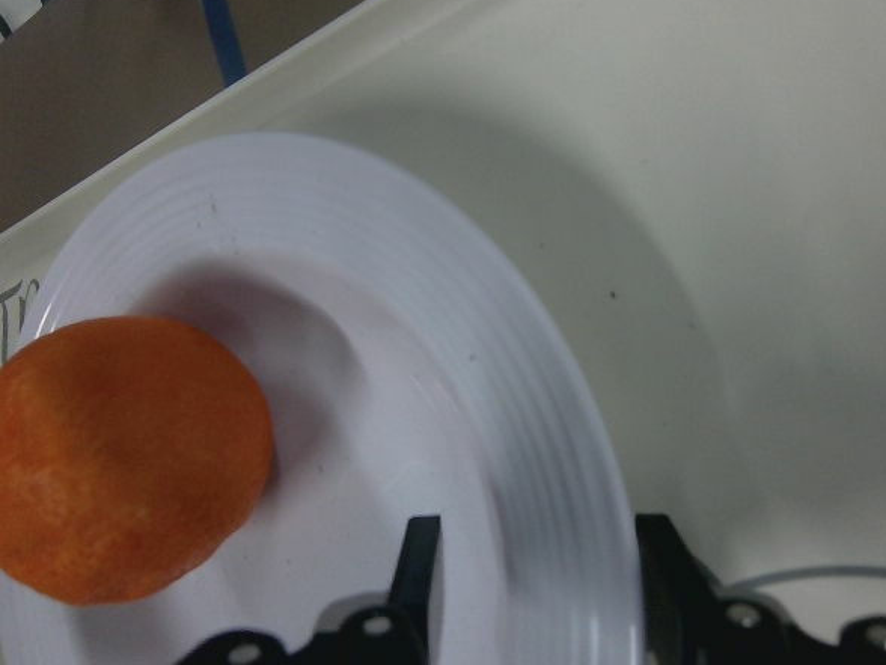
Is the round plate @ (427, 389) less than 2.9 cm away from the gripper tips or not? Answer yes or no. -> No.
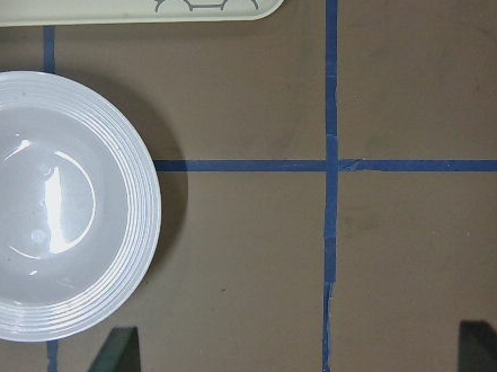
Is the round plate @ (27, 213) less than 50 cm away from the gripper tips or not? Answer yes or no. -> Yes.
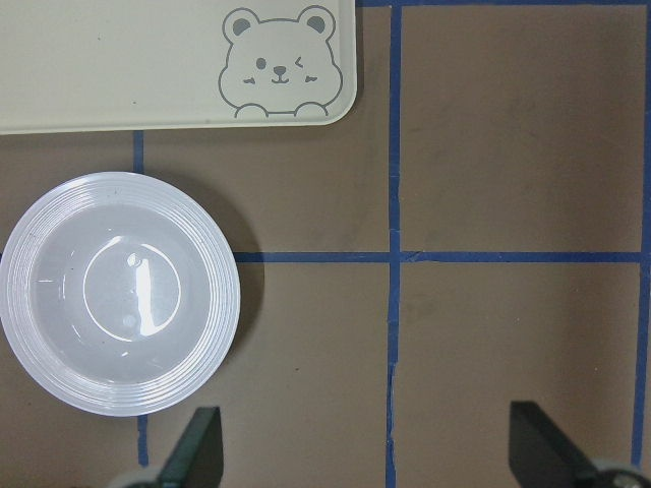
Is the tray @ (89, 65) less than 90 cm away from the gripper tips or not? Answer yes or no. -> Yes.
